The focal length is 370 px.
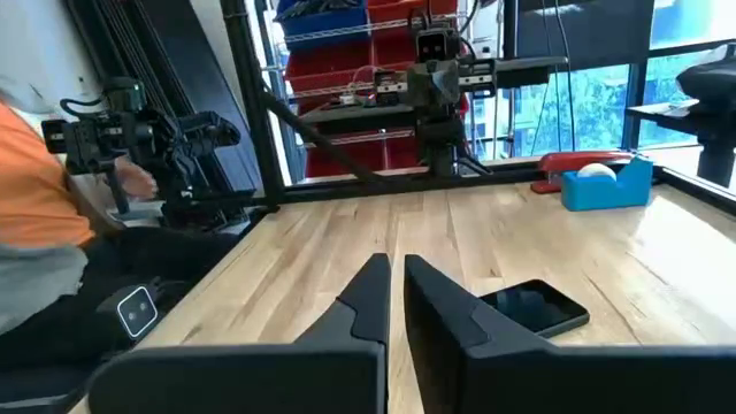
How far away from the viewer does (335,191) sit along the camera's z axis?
0.795 metres

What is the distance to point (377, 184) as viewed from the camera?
78.8cm

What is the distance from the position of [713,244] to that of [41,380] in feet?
2.472

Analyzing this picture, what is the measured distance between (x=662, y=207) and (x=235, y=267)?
64.8cm

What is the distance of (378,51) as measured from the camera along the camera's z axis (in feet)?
10.113

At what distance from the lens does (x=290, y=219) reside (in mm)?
719

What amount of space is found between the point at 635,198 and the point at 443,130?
329mm

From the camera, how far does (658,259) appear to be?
43.1 cm

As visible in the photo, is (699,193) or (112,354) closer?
(112,354)

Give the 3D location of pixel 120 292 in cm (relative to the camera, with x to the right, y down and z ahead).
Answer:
(-27.5, 9.3, 40.8)

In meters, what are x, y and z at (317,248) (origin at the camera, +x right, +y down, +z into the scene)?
(-0.079, 0.062, 0.576)

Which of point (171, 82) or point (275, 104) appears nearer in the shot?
point (275, 104)

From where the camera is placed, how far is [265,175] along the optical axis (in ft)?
2.610

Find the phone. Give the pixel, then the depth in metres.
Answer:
[531, 305], 0.370 metres

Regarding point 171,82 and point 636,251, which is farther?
point 171,82

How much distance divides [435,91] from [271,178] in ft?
1.394

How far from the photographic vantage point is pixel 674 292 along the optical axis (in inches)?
14.60

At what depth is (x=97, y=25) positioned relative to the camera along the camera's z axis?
2.359 metres
